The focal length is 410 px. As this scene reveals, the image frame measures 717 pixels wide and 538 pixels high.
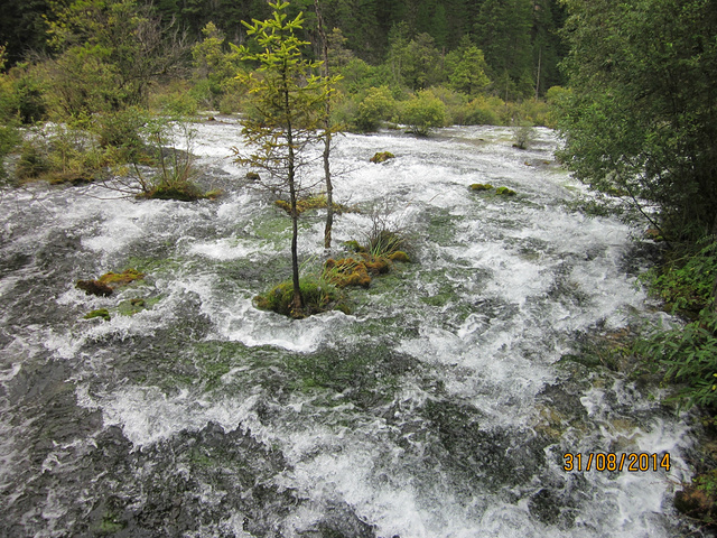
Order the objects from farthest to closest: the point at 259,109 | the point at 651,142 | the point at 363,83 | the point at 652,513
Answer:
the point at 363,83
the point at 651,142
the point at 259,109
the point at 652,513

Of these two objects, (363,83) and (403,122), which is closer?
(403,122)

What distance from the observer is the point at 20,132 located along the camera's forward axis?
1129 centimetres

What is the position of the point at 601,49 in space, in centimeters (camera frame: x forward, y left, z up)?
(872, -520, 469)

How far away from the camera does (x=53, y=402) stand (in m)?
4.48

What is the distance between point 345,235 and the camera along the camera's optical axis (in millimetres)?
9211

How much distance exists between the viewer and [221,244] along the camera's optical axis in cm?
869

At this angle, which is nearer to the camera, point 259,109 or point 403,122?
point 259,109

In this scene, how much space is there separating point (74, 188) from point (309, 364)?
9.93 meters

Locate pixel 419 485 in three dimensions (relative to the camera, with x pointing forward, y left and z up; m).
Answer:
(3.66, -0.55, -1.95)

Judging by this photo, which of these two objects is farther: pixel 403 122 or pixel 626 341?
pixel 403 122

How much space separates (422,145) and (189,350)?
15846mm

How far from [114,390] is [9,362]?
160cm

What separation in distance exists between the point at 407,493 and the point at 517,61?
51.8 m

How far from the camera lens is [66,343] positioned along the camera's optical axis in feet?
17.9

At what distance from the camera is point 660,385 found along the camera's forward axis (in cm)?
464

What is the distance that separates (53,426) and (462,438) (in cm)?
420

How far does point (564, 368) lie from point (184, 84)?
2796cm

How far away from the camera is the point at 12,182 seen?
10.8 metres

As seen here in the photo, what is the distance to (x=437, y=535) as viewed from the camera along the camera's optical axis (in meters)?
3.25

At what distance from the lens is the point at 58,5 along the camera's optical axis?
1421 cm

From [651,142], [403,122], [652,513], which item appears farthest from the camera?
[403,122]

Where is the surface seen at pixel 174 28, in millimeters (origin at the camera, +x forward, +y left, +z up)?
(39312, 17810, 23223)
